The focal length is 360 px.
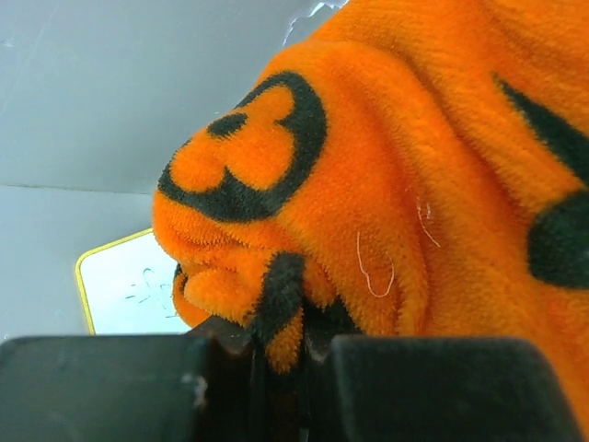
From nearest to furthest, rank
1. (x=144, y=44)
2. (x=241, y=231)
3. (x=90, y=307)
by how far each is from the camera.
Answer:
(x=241, y=231) < (x=144, y=44) < (x=90, y=307)

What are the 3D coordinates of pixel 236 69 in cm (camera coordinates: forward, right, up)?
(42.1, -6.1, 18.0)

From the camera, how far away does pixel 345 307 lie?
0.09 metres

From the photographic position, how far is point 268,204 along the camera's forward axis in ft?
0.30

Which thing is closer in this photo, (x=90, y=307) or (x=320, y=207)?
(x=320, y=207)

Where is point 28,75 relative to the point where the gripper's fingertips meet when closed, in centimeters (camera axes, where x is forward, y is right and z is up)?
(16.9, -23.0, 15.1)

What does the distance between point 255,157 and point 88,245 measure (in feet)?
1.48

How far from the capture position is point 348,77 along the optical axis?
105 millimetres

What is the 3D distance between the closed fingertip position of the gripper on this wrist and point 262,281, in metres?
0.06

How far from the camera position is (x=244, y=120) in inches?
3.95

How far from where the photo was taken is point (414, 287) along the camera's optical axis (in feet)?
0.32

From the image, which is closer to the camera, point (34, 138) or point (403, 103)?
point (403, 103)

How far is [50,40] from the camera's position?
300 millimetres

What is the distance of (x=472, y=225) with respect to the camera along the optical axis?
100mm

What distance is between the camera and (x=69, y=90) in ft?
1.15

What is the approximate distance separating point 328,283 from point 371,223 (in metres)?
0.02

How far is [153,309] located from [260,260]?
376mm

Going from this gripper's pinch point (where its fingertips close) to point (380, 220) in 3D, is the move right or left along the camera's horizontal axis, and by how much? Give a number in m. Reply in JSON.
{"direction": "right", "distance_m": 0.026}

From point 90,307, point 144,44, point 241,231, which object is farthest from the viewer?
point 90,307

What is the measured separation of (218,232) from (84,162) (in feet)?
1.43

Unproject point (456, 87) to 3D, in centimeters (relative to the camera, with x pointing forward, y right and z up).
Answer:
(10.1, 4.7, 3.8)

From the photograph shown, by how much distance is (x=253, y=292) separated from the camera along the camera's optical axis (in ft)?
0.28

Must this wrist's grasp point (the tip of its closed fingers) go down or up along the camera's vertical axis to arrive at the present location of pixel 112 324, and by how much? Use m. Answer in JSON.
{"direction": "down", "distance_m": 0.099}

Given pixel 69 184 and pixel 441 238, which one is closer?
pixel 441 238

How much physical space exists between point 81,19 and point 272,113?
292 millimetres

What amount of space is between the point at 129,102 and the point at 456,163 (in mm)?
388

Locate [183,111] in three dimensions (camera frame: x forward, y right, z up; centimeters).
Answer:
(44.5, -12.9, 13.8)
